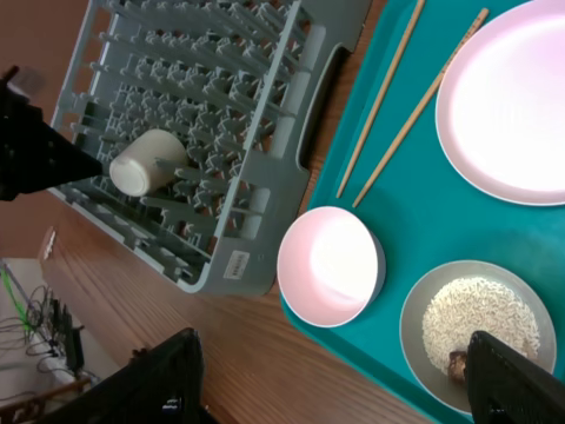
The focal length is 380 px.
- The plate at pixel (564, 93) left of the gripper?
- no
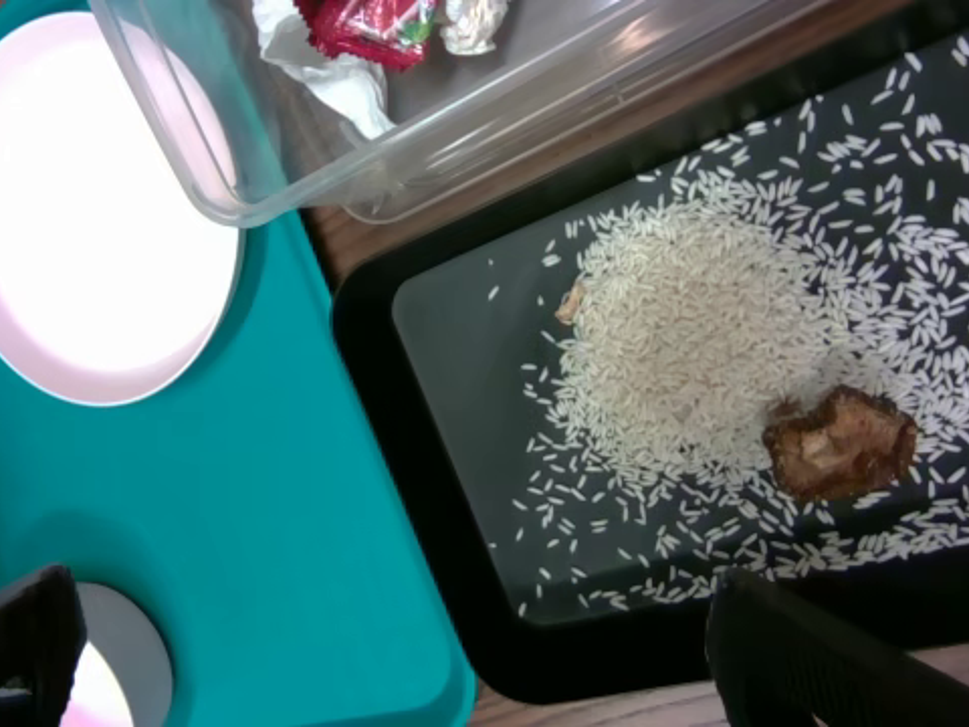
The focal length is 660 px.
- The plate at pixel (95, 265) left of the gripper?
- yes
